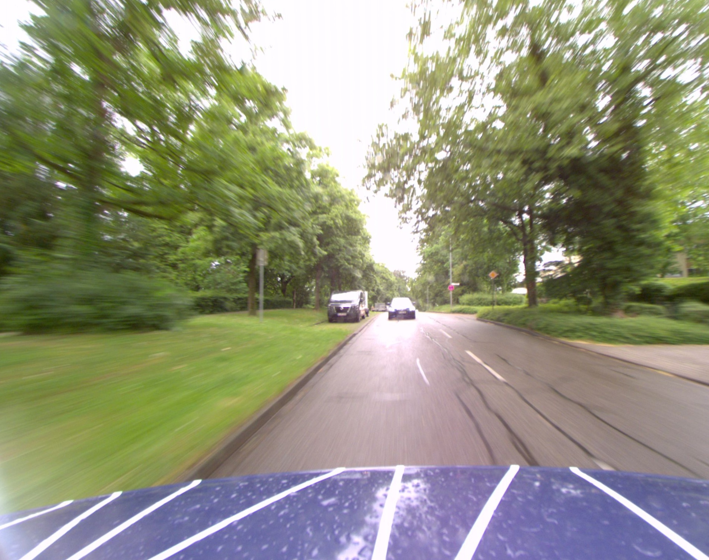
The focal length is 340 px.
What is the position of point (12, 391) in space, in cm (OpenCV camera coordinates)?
(-419, 141, 483)

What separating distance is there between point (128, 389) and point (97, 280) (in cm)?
396

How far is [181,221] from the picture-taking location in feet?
43.4

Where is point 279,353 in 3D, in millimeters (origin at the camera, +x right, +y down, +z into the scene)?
(-1732, 1788, 8461)

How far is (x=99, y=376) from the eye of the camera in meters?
5.59

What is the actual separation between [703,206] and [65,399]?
134ft

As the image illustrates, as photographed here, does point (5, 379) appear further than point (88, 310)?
No

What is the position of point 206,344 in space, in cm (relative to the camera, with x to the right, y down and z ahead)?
(-332, 152, 836)

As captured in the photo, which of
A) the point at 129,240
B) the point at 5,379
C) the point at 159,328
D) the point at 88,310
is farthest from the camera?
the point at 129,240

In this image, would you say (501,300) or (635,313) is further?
(501,300)

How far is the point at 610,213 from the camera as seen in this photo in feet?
39.0

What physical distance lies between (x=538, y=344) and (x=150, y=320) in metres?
10.9

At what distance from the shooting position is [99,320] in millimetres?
8114

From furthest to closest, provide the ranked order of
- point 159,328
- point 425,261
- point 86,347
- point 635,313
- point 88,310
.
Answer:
point 425,261 → point 635,313 → point 159,328 → point 88,310 → point 86,347

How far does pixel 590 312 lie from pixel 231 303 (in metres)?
21.3

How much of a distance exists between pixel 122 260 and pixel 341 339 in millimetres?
11899

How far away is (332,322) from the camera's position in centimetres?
2031

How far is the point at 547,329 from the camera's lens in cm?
1187

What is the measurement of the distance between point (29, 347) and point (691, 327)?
16649mm

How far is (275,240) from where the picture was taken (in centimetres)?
1596

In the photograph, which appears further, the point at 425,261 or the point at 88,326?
the point at 425,261

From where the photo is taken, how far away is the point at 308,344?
32.7ft

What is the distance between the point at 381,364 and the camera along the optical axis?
7.99 meters
